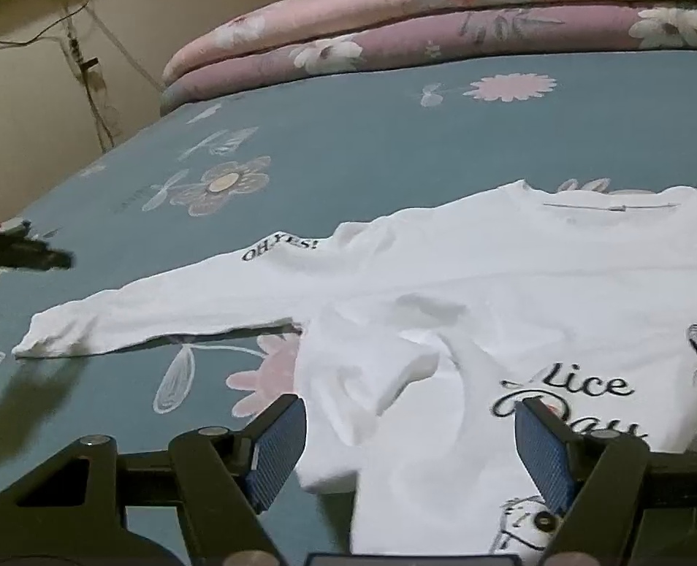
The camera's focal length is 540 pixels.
<question>Please compute the straight-line distance between the blue floral bedsheet located at (432, 123) and pixel (686, 102). In centimetres, please.</question>
<answer>36.3 cm</answer>
<question>Work out how far the white long-sleeved shirt located at (578, 291) is from pixel (679, 270). In centimetres, please.</question>
<answer>8.3 cm</answer>
<question>Give the depth of pixel (686, 102) relative to the camera. In centimetres, please.</question>
<answer>59.7 cm</answer>
<question>Give me the range from the camera to pixel (611, 255). In centimetres, please.</question>
<answer>39.7 cm</answer>
<question>What is the direct line distance between pixel (660, 12) and pixel (260, 171)? In centimetres, please.</question>
<answer>76.3 cm</answer>
<question>What is the Euclidean distance between pixel (492, 63) and pixel (168, 140)? In centimetres, please.</question>
<answer>73.6 cm</answer>
<question>How much distance separates the camera from the blue floral bedsheet located at (432, 123)? In centimetres, please.</question>
<answer>75.6 cm</answer>
<question>Camera-wise, the white long-sleeved shirt located at (578, 291) or pixel (168, 140), which is closer?</question>
<answer>The white long-sleeved shirt located at (578, 291)</answer>
